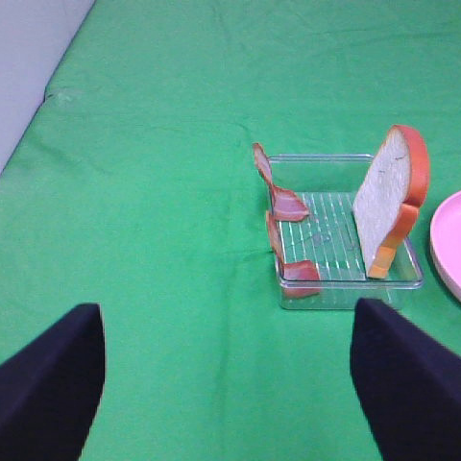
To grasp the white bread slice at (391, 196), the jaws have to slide right.
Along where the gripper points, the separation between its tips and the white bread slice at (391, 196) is 32.7 cm.
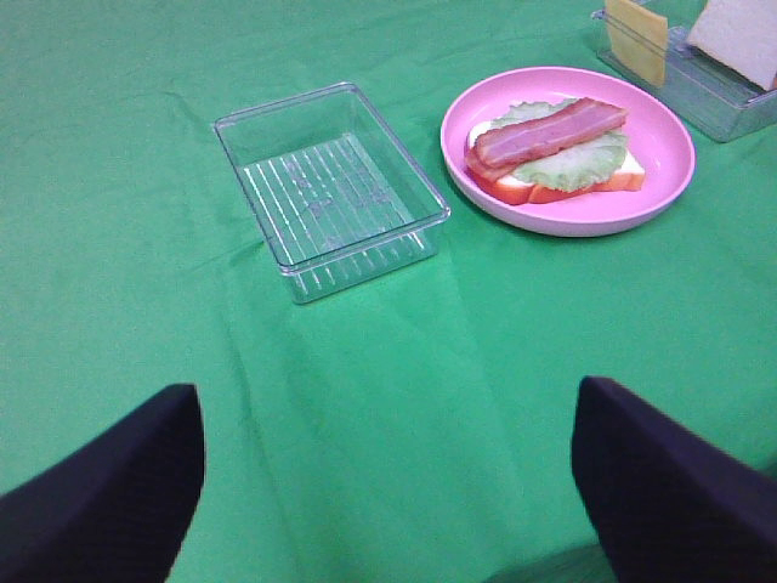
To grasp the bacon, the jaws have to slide right.
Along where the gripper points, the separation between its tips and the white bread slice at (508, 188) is 38.0 cm.
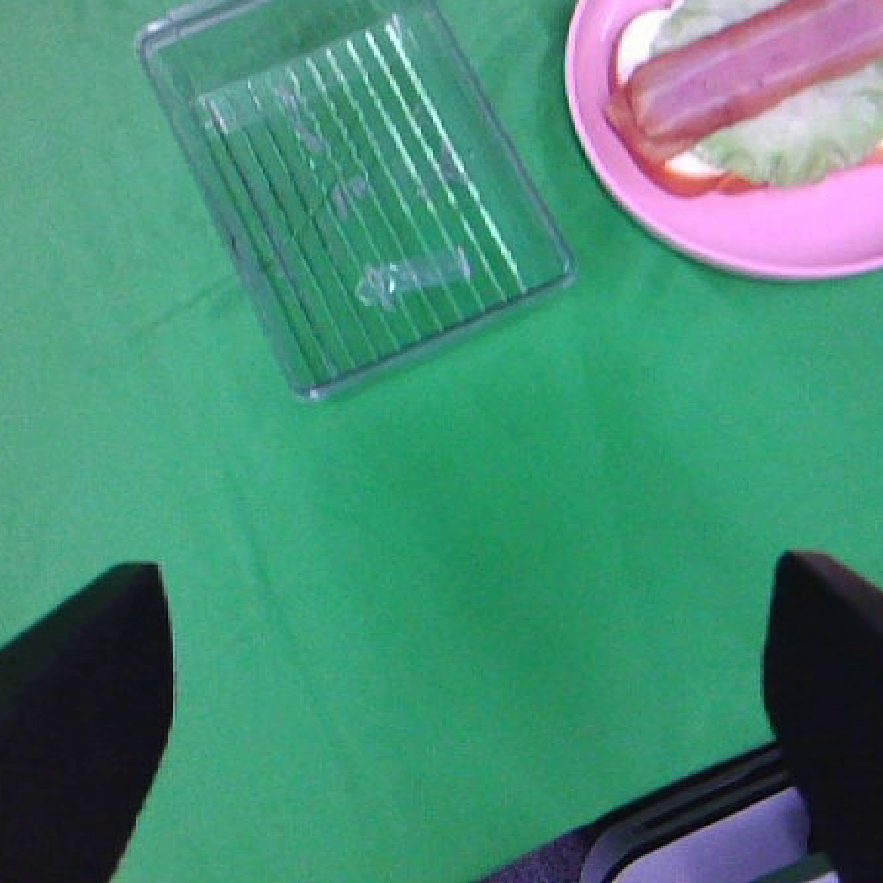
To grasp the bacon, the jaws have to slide right.
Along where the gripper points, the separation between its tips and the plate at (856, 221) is 34.8 cm.
